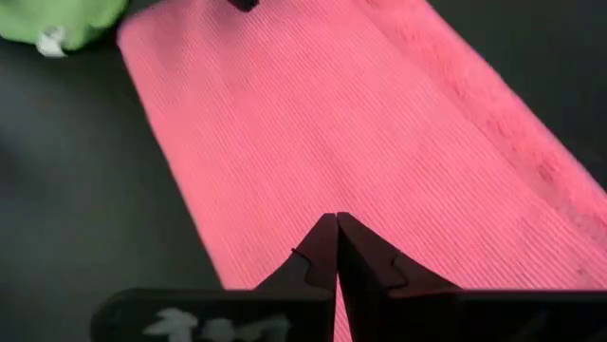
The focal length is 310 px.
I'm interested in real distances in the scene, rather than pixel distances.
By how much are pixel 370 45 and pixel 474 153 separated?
0.252ft

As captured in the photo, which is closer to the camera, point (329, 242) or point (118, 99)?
point (329, 242)

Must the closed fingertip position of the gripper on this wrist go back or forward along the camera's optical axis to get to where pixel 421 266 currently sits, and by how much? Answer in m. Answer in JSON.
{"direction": "back", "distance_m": 0.043}

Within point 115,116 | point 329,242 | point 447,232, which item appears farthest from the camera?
point 115,116

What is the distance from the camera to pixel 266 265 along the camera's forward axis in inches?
5.83

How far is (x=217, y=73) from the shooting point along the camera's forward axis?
185mm

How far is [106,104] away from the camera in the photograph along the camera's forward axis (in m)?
0.20

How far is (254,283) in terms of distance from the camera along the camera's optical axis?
0.483ft

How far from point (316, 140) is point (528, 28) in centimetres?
11.4

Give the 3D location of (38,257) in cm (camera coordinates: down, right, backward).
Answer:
(5.2, -16.3, -18.6)

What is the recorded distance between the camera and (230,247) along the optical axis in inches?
6.12

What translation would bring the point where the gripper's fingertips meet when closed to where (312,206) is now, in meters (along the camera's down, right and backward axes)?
(-0.002, -0.007, -0.041)

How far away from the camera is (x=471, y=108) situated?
142 mm

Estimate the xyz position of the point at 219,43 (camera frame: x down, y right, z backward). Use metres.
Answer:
(-0.080, -0.053, -0.190)

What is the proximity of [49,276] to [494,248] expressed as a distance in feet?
0.78

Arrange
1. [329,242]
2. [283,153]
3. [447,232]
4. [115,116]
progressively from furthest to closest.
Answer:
[115,116]
[283,153]
[447,232]
[329,242]

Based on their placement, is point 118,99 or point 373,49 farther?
point 118,99

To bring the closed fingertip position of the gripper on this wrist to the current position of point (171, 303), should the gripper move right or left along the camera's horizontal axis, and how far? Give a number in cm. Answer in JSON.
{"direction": "left", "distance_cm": 2.5}

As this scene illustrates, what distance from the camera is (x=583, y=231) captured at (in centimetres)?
12.0

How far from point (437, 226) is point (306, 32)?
0.12 metres

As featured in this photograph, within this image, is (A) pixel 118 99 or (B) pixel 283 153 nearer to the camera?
(B) pixel 283 153

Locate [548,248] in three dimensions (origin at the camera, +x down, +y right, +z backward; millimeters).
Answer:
(30, 98, -122)

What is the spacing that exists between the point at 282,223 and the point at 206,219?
0.140 ft

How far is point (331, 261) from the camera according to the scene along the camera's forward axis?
6.9cm

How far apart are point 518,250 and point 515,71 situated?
3.19 inches

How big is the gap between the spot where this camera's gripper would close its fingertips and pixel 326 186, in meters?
0.04

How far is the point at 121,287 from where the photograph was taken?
167 mm
